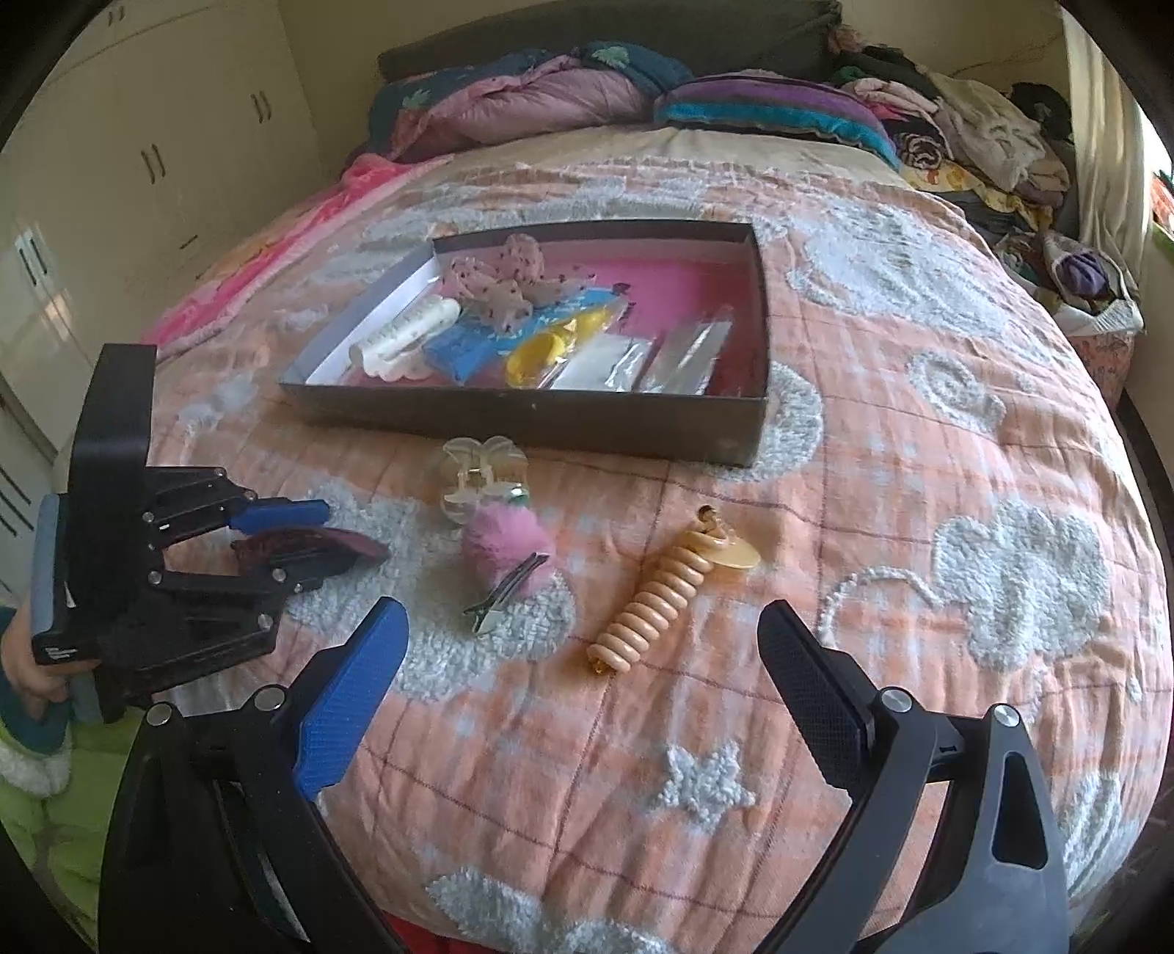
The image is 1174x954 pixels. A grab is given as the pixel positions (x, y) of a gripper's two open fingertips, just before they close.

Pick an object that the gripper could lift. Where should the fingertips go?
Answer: [[445, 622], [563, 509]]

